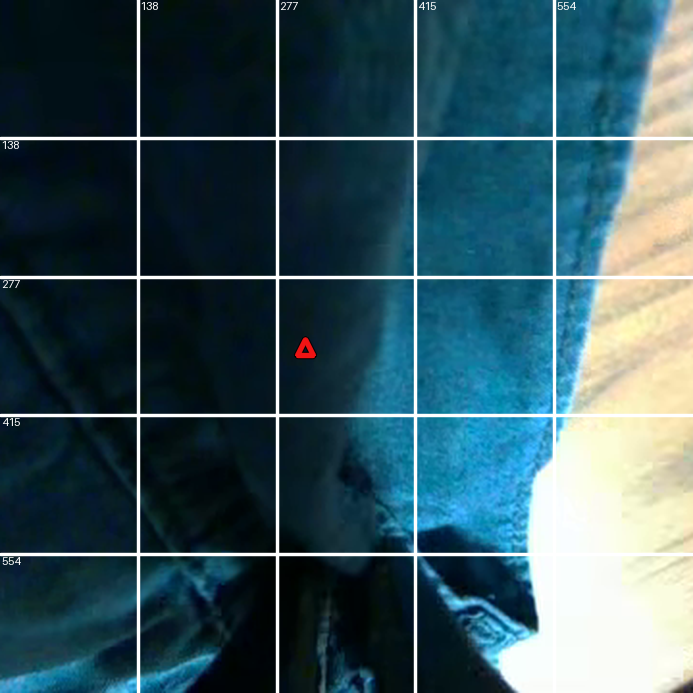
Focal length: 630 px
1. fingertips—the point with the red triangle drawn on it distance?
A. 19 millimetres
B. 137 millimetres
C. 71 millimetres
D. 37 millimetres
D
